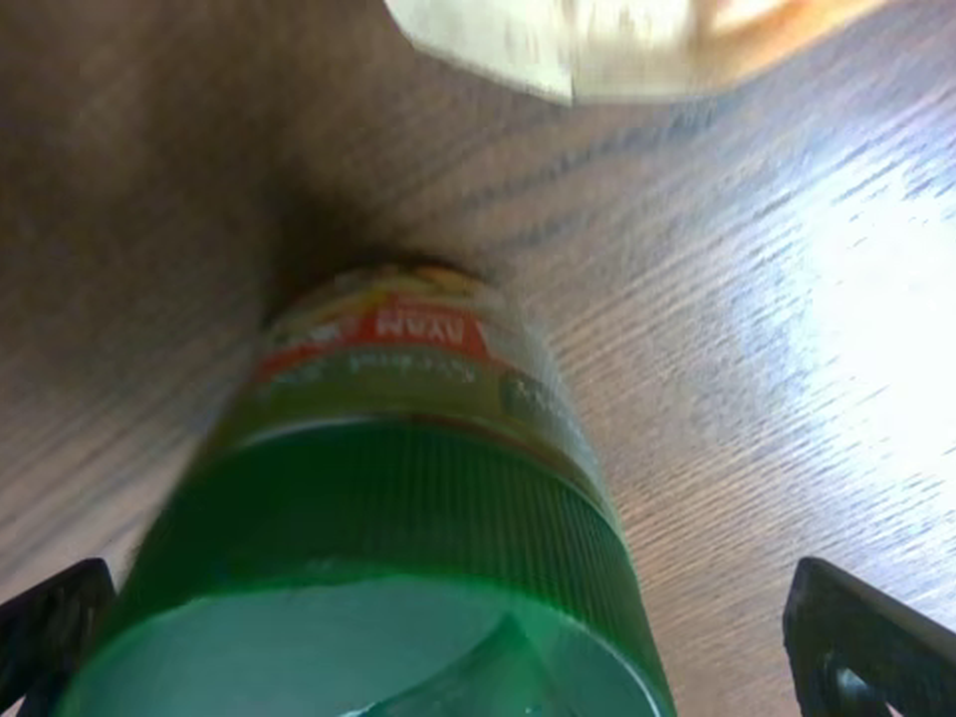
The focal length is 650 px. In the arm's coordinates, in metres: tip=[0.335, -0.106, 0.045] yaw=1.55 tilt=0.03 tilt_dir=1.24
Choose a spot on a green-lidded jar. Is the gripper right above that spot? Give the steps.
Green-lidded jar: pixel (385, 574)
Spot straight below the gripper: (449, 409)
Error right in the image ~ -0.007 m
Error up in the image ~ 0.033 m (measured in the arm's xy plane; from this camera angle, the point appears below the landing spot)
Image right, in the arm's axes = (cos(yaw), sin(yaw)) = (cos(1.55), sin(1.55)) = (0.021, 1.000)
Image up, in the arm's axes = (-sin(yaw), cos(yaw)) = (-1.000, 0.021)
Move = error right * image right + error up * image up = -0.007 * (0.021, 1.000) + 0.033 * (-1.000, 0.021) = (-0.033, -0.006) m
Goal = tip + move = (0.335, -0.106) + (-0.033, -0.006) = (0.302, -0.112) m
Distance to move = sqrt((-0.033)**2 + (-0.006)**2) = 0.034 m
Lined up (within 0.02 m)? 0.034 >= 0.02, so no
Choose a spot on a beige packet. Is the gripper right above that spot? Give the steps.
Beige packet: pixel (578, 50)
Spot straight below the gripper: (449, 409)
Error right in the image ~ 0.015 m
Error up in the image ~ 0.072 m
Image right, in the arm's axes = (cos(yaw), sin(yaw)) = (cos(1.55), sin(1.55)) = (0.021, 1.000)
Image up, in the arm's axes = (-sin(yaw), cos(yaw)) = (-1.000, 0.021)
Move = error right * image right + error up * image up = 0.015 * (0.021, 1.000) + 0.072 * (-1.000, 0.021) = (-0.072, 0.017) m
Goal = tip + move = (0.335, -0.106) + (-0.072, 0.017) = (0.263, -0.089) m
Distance to move = sqrt((-0.072)**2 + 0.017**2) = 0.074 m
Lined up (within 0.02 m)? 0.074 >= 0.02, so no
